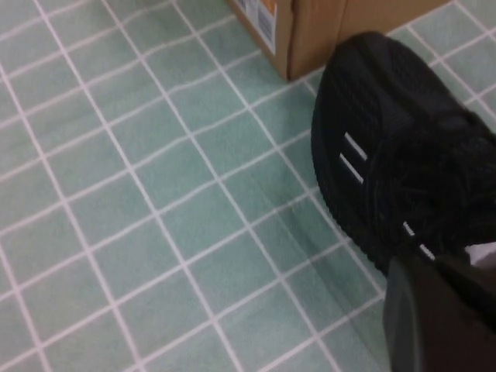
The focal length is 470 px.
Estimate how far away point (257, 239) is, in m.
0.298
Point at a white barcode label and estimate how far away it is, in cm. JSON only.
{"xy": [260, 12], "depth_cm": 31.7}
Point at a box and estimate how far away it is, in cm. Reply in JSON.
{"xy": [298, 32], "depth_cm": 29.9}
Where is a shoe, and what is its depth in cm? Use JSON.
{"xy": [404, 156], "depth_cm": 24.9}
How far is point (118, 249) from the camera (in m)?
0.298
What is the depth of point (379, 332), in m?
0.273
